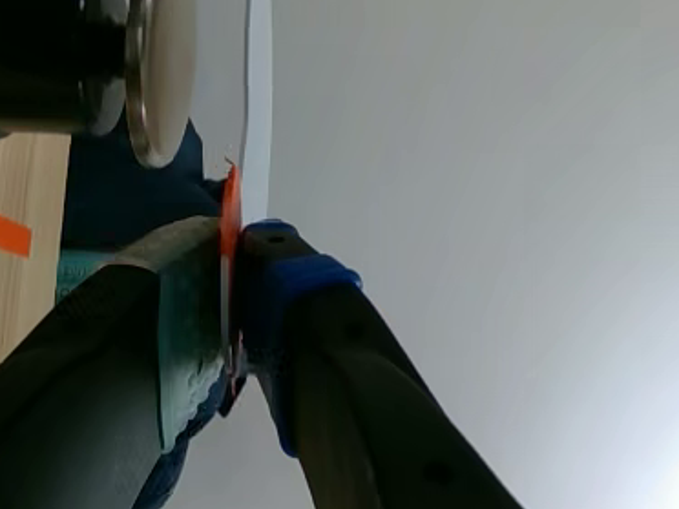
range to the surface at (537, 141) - 102.1 centimetres
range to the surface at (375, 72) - 95.6 centimetres
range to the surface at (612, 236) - 112.0 centimetres
